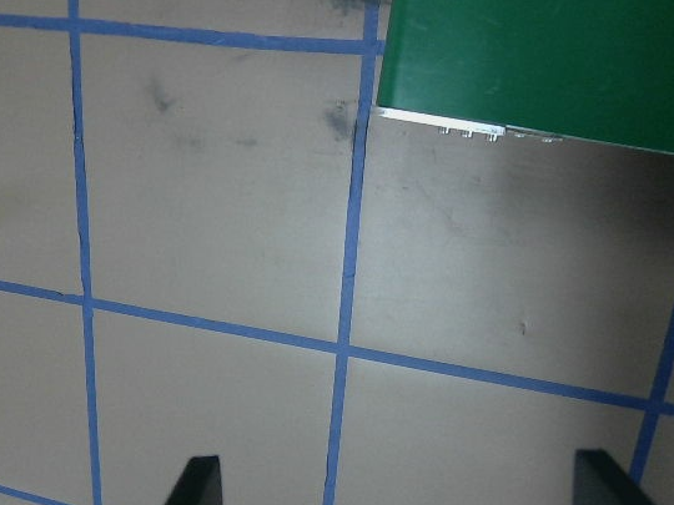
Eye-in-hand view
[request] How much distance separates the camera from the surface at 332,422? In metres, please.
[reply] 0.502 metres
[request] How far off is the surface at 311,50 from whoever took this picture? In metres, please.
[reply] 0.426 metres
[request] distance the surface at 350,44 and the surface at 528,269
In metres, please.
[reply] 0.211 metres
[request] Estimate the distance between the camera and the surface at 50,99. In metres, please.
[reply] 0.492 metres
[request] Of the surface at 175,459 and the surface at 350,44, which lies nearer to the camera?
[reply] the surface at 350,44
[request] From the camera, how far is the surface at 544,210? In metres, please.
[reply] 0.412 metres
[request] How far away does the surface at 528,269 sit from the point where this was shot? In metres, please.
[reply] 0.426 metres
